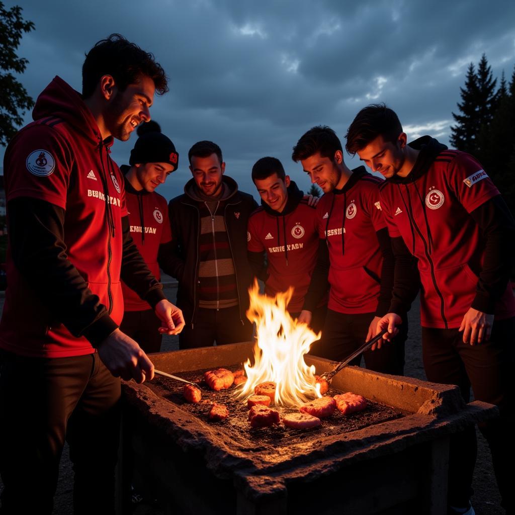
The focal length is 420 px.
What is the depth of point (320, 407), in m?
2.240
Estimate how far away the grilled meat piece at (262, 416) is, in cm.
210.4
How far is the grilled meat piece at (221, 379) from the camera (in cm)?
276.4
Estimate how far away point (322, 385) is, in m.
2.662
